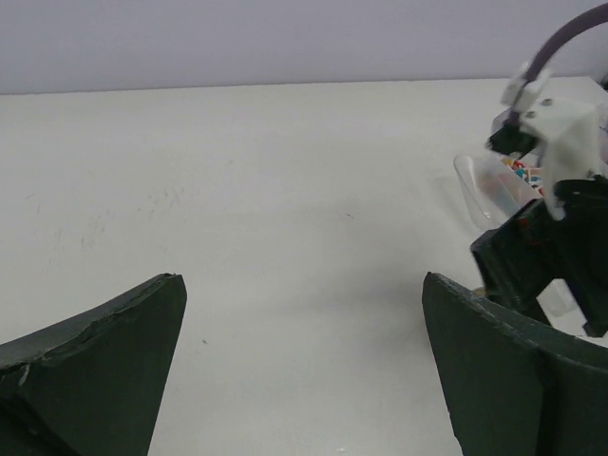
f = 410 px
Question: Let me check the distance from the surface at column 210, row 113 to the surface at column 388, row 417. (Unit: cm)
Answer: 47.5 centimetres

Question: Let me check the distance from the surface at column 9, row 309 to the surface at column 607, row 270. (Unit: cm)
Answer: 50.5 centimetres

Question: Let me check the distance from the surface at column 286, row 366 to the surface at column 32, row 26. (Unit: cm)
Answer: 53.6 centimetres

Question: Compute the depth of the surface at column 32, row 26 in camera coordinates. (Unit: cm)
Answer: 53.4 centimetres

Question: Report the depth difference of the surface at column 531, row 175 with respect to the surface at column 286, row 366. (Unit: cm)
Answer: 15.5 centimetres

Question: Taking the surface at column 9, row 309 as the closer one, how much farther is the surface at column 210, row 113 (cm)?
Answer: 21.0 centimetres

Question: checking depth order, the surface at column 388, row 417 or the surface at column 607, row 270 nearer the camera?
Answer: The surface at column 607, row 270

